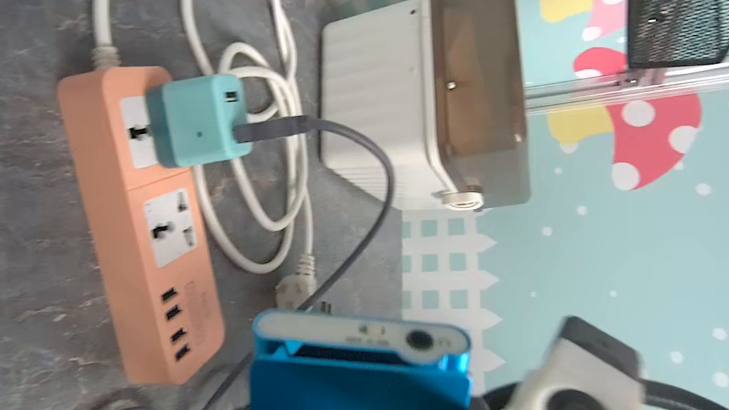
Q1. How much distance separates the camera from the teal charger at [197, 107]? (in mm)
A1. It's about 229 millimetres away.

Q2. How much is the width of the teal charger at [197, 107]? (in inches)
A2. Around 2.0 inches, I'd say.

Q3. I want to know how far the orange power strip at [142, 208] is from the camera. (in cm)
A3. About 23.2 centimetres.

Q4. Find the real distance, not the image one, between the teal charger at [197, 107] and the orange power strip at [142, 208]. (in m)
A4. They're about 0.055 metres apart.

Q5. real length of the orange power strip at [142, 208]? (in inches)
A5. I'd say 6.1 inches.

